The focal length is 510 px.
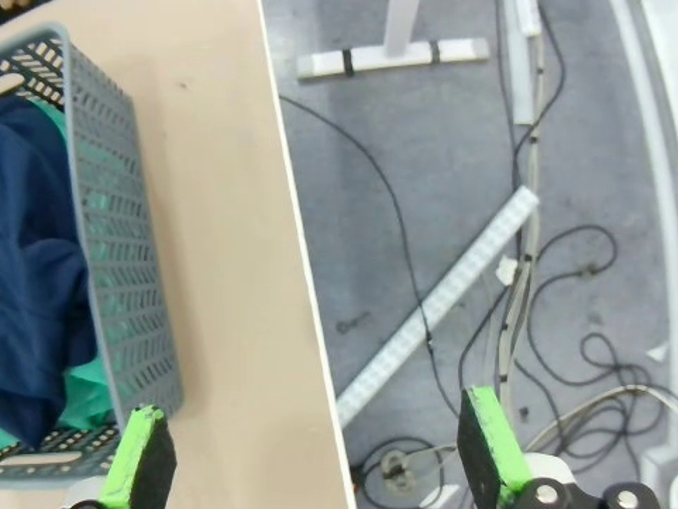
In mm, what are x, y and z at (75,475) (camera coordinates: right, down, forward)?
(-169, 139, 277)

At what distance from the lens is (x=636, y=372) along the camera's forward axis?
1.230 metres

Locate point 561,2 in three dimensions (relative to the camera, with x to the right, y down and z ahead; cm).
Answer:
(64.7, -74.5, 127.8)

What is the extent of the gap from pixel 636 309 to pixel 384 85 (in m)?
0.911

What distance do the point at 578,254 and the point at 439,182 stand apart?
0.420 metres

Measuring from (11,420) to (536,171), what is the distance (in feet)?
4.221

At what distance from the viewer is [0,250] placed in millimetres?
255

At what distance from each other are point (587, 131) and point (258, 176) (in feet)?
3.882

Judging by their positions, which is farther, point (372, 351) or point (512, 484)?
point (372, 351)

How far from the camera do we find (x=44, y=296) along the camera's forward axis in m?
0.254

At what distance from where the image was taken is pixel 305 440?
0.387m

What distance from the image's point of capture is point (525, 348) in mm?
1262

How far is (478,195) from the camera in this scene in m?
1.284

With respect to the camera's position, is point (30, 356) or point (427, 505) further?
point (427, 505)

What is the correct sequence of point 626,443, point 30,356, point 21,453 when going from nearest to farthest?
point 30,356 < point 21,453 < point 626,443

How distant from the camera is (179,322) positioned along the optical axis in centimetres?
39.4

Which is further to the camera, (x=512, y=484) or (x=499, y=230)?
(x=499, y=230)

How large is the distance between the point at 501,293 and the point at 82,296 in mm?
1151

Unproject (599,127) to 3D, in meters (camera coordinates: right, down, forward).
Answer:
(0.719, -0.361, 1.269)

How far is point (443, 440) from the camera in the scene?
1.282 metres

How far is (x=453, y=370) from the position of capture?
1.278 meters

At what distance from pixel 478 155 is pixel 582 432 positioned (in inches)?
31.31

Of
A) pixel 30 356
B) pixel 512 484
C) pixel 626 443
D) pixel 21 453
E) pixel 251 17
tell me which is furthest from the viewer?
pixel 626 443
